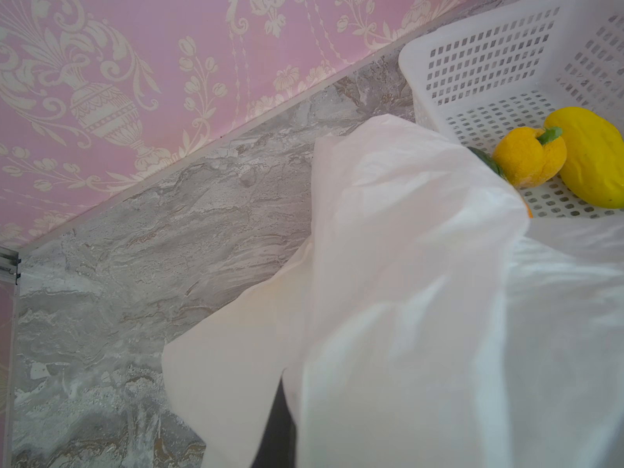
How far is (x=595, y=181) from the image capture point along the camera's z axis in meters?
0.299

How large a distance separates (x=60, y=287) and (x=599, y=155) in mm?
733

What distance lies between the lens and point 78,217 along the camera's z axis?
452 millimetres

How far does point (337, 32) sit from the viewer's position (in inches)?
17.86

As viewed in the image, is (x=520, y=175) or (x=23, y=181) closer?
(x=520, y=175)

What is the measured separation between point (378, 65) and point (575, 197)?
0.350 m

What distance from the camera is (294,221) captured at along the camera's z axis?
1.258 ft

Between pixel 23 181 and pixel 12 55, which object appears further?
pixel 23 181

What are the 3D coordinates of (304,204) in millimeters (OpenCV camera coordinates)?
(-13, -41, 392)

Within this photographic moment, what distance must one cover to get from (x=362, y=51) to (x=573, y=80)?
320 mm

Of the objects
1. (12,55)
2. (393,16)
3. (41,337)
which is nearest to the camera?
(12,55)

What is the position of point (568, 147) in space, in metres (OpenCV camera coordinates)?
(0.298, -0.095, 0.322)

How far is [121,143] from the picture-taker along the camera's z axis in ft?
1.363

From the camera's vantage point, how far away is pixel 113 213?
1.448 feet

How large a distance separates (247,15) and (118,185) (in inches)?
13.89

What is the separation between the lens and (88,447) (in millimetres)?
305

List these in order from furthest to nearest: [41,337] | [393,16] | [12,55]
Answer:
[393,16] > [41,337] > [12,55]

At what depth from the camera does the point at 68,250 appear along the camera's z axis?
16.69 inches

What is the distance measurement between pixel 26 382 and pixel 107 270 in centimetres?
16.6

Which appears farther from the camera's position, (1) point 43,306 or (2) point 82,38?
(1) point 43,306

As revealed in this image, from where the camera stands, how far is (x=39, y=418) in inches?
12.81

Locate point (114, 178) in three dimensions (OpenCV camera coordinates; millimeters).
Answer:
(-356, -94, 453)

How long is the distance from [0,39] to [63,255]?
0.290 m
